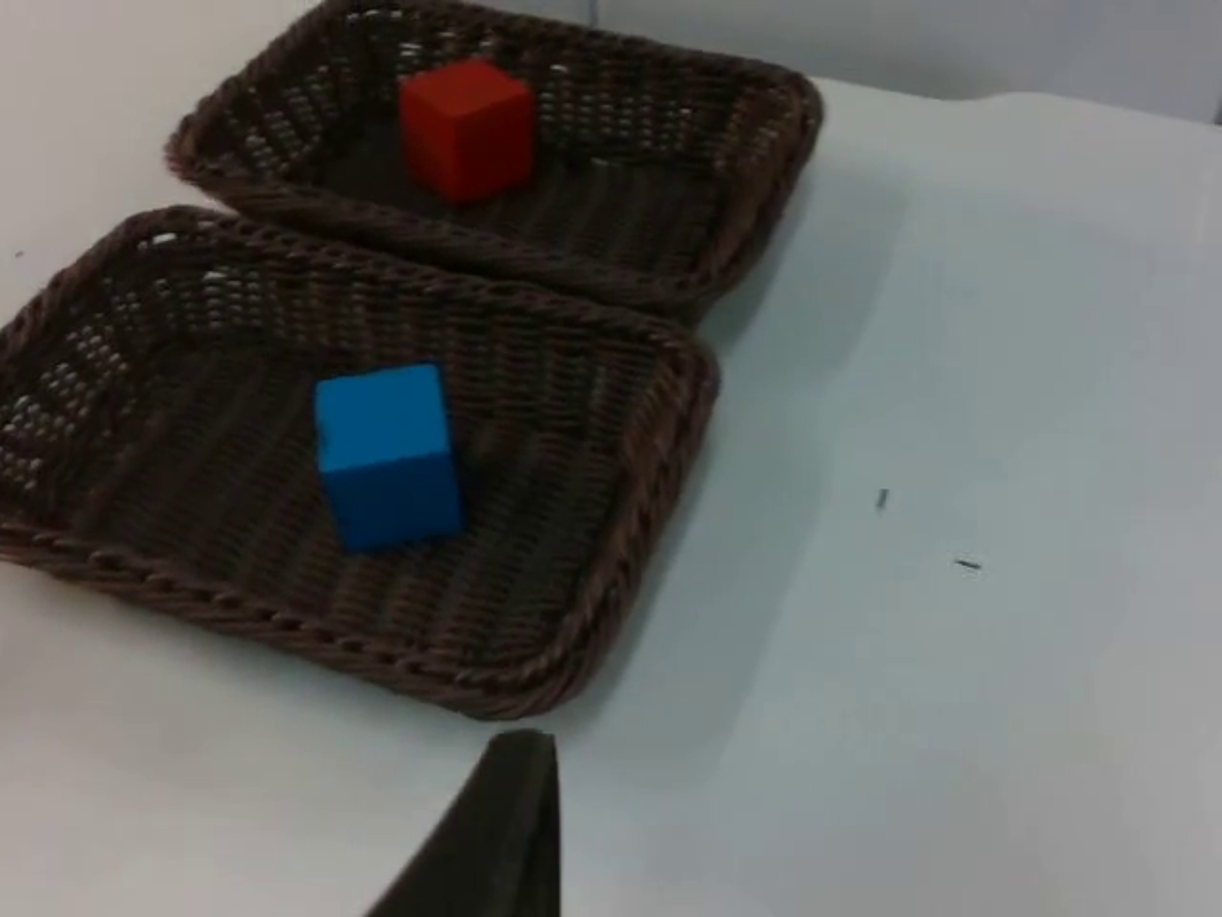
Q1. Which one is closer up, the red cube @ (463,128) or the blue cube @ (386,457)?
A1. the blue cube

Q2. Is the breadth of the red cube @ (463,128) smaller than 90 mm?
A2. yes

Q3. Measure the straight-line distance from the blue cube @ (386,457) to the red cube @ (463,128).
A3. about 218 mm

